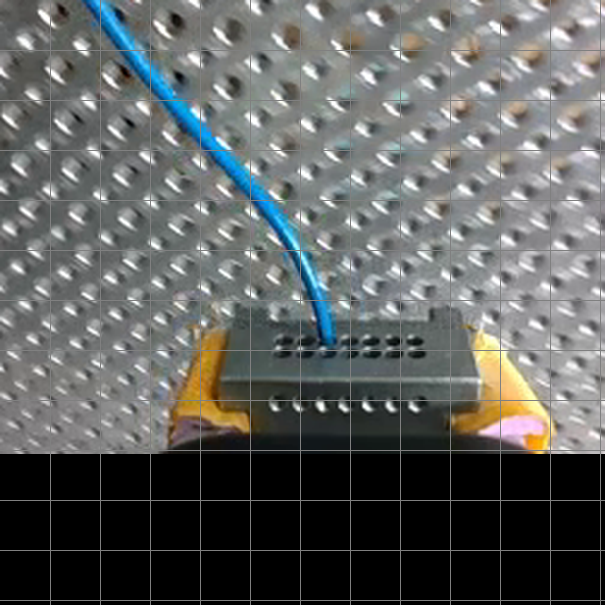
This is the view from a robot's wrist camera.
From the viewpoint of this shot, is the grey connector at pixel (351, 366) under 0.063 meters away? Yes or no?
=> no
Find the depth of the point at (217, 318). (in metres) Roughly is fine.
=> From where the picture was taken, the point at (217, 318) is about 0.32 meters away.
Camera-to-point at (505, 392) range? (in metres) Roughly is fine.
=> The camera is separated from the point at (505, 392) by 0.11 meters.
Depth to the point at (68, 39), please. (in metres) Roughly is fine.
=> From the lens, the point at (68, 39) is about 0.26 meters away.
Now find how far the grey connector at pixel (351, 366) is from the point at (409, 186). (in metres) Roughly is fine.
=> From the point at (409, 186) to the grey connector at pixel (351, 366) it is 0.16 meters.
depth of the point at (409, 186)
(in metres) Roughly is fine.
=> The point at (409, 186) sits 0.27 meters from the camera.
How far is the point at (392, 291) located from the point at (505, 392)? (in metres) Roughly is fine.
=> The distance from the point at (392, 291) to the point at (505, 392) is 0.18 meters.
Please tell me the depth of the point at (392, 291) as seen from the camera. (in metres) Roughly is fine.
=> The range from the camera to the point at (392, 291) is 0.30 meters.
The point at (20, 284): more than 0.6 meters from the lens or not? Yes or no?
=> no
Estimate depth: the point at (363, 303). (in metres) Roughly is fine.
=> The point at (363, 303) is at a depth of 0.30 meters.
